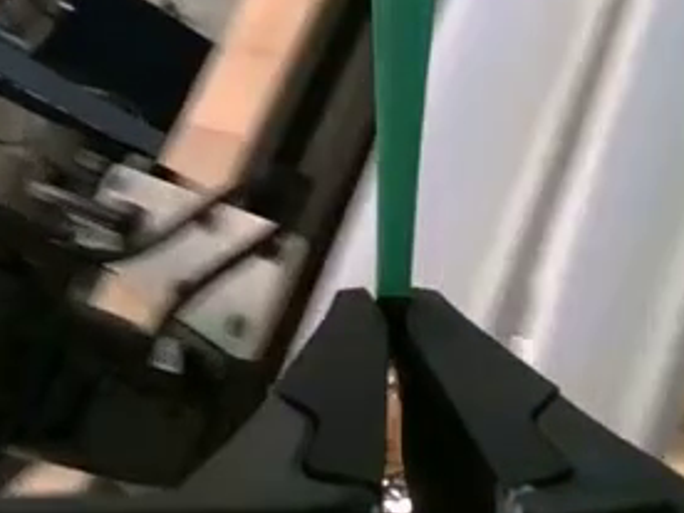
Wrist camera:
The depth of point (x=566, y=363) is 18 centimeters.
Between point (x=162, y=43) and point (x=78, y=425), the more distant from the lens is point (x=162, y=43).
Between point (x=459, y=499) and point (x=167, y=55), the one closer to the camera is point (x=459, y=499).
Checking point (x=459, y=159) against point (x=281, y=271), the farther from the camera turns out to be point (x=281, y=271).
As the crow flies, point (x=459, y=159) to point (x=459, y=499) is 16 centimeters.
